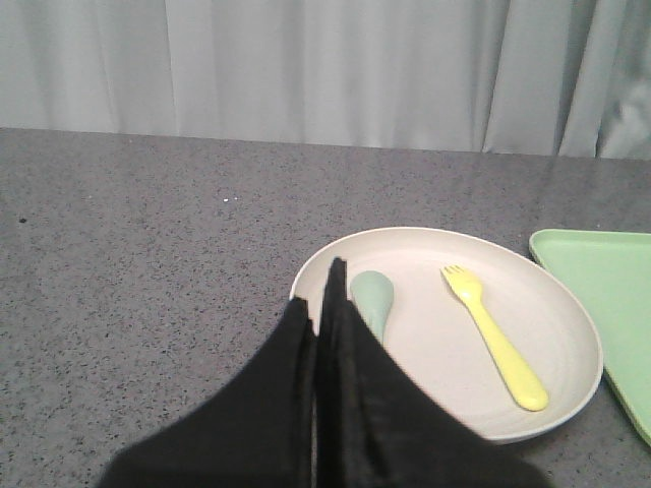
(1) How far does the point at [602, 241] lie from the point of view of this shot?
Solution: Measured from the camera, the point at [602, 241] is 51.7 centimeters away.
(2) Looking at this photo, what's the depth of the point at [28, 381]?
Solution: The point at [28, 381] lies at roughly 33.9 centimeters from the camera.
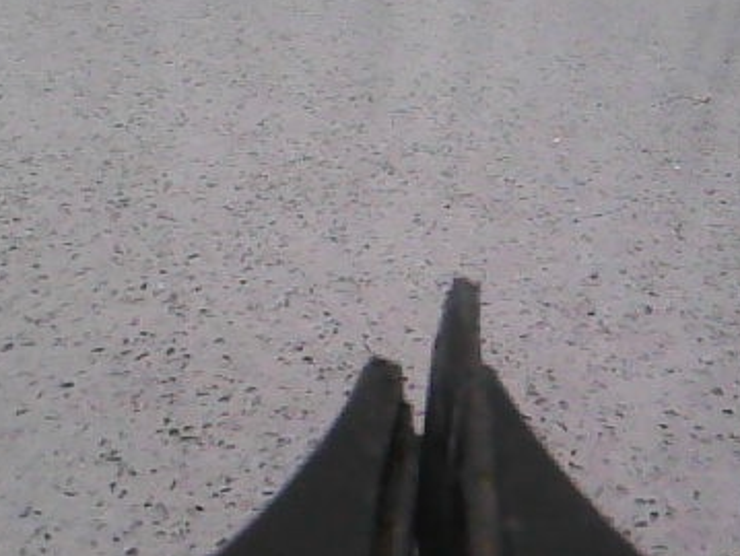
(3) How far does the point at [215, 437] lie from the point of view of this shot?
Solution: Measured from the camera, the point at [215, 437] is 22.2 centimeters away.
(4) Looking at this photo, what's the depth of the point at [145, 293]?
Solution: The point at [145, 293] lies at roughly 26.9 centimeters from the camera.
